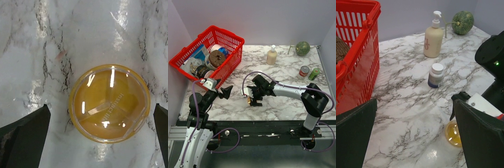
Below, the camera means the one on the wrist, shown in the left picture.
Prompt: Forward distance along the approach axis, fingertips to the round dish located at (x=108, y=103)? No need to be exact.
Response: 2 centimetres

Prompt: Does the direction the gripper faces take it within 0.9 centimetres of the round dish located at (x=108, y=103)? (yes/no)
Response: No

